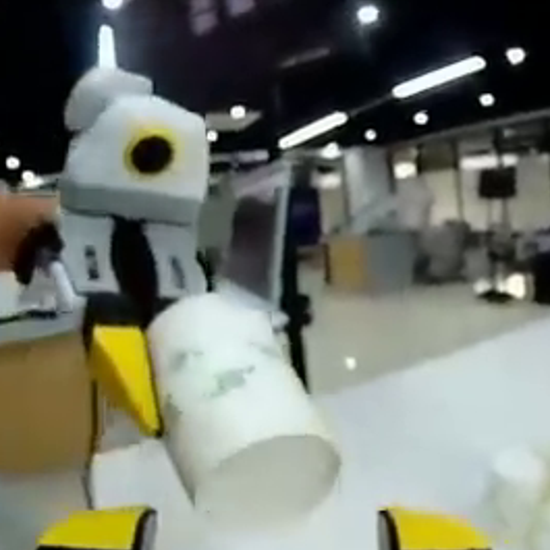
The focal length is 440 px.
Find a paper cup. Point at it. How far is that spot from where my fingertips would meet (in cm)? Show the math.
Where the fingertips would meet: at (295, 498), depth ≈ 12.8 cm
Paper cup: at (254, 455), depth ≈ 12.8 cm
Forward = object depth − fingertip depth = 12.8 − 12.8 = 0.0 cm
Right of the fingertips ≈ -1.3 cm
Down from the fingertips ≈ -1.4 cm
Total distance = √(forward² + right² + down²) = √(0.0² + (-1.3)² + (-1.4)²) = 1.9 cm
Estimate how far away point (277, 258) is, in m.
0.662
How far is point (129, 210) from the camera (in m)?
0.228
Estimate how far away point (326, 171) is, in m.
5.958
